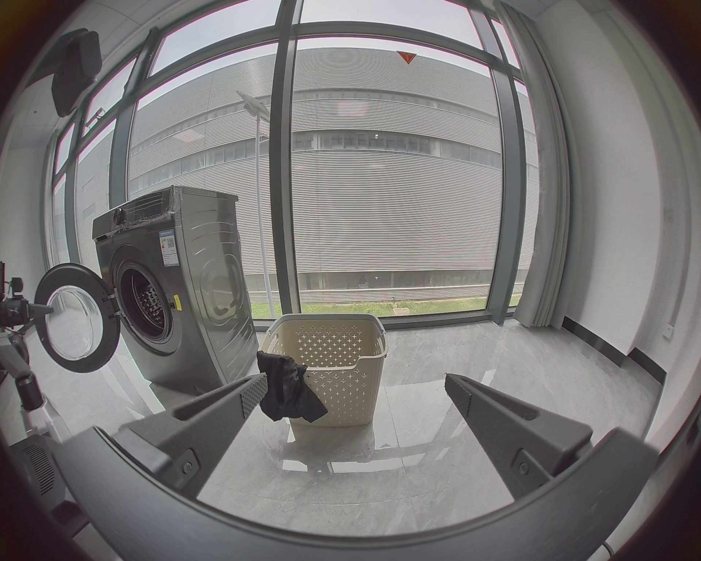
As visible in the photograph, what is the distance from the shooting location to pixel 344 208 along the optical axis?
1024mm

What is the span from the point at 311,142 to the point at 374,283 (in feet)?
2.982

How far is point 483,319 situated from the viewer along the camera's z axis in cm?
126.6

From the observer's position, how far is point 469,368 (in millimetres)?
830

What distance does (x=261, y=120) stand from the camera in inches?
33.27

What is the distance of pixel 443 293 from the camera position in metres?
1.242

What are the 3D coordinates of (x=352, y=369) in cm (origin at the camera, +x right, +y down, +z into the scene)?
(0.5, 24.5, 49.0)

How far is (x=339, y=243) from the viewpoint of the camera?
3.567ft

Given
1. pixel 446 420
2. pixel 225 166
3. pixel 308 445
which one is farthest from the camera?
pixel 225 166

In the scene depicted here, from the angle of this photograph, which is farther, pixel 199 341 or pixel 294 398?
pixel 199 341

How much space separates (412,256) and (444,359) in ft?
2.067

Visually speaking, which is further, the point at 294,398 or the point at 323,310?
the point at 323,310

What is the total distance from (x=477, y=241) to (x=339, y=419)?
1.305 metres

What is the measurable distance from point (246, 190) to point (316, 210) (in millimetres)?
440

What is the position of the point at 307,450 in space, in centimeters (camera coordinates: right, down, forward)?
(-14.5, 57.4, 49.3)

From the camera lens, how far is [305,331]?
2.385 feet

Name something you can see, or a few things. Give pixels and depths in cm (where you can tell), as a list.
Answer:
- dark garment (287, 388): 42.7 cm
- curtain (548, 220)
- grey washing machine (190, 278): 48.8 cm
- cream laundry basket (351, 366)

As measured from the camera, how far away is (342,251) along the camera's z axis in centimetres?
110.3
